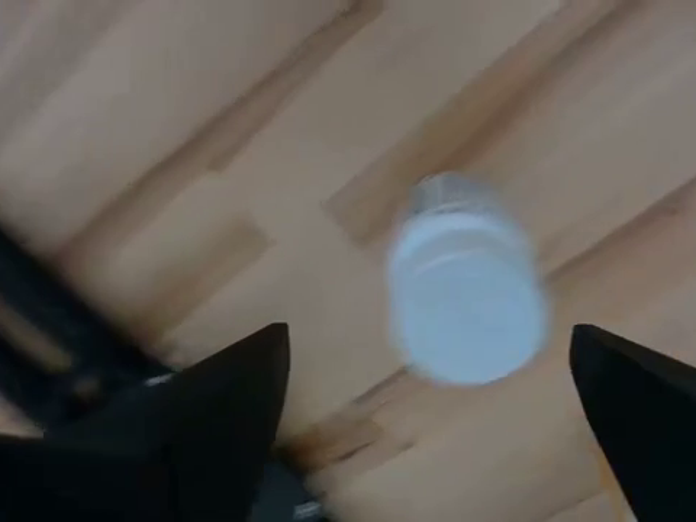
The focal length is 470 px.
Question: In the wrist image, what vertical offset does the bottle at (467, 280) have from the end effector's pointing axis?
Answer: up by 0.8 cm

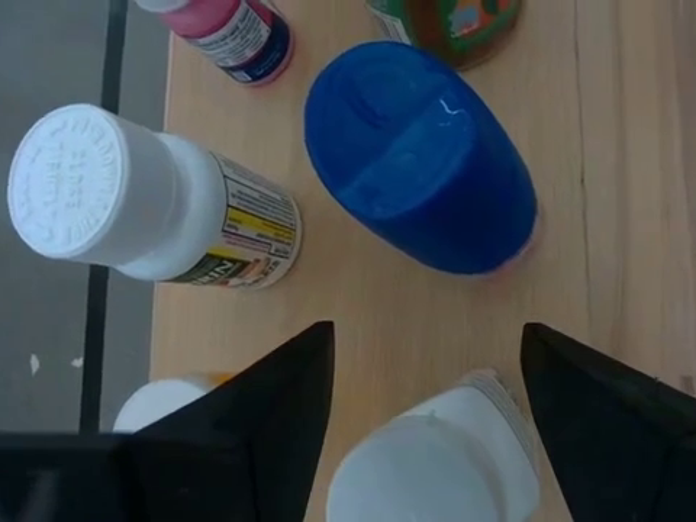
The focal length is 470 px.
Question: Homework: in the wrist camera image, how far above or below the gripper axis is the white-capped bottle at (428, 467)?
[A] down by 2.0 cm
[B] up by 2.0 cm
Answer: [A]

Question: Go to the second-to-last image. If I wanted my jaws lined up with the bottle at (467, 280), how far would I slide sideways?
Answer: right by 1.0 cm

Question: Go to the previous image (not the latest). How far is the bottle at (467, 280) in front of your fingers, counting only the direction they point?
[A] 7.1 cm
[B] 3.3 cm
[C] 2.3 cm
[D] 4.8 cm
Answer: [C]

